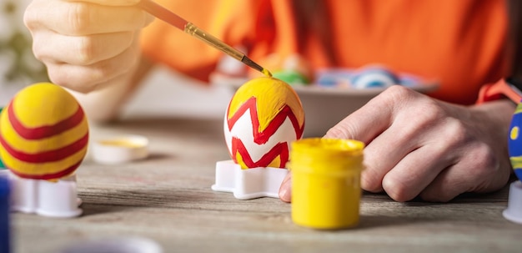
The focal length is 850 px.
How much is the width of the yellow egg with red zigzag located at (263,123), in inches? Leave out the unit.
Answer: 1.9
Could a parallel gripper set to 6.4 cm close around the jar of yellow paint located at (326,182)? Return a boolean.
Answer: True
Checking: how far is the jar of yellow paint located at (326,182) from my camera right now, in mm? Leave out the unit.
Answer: 436
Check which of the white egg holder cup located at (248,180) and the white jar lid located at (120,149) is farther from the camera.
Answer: white jar lid
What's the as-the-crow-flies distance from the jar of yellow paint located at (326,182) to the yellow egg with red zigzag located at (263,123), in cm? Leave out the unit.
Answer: 7.9
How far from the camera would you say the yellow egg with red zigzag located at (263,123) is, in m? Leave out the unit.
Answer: 0.501
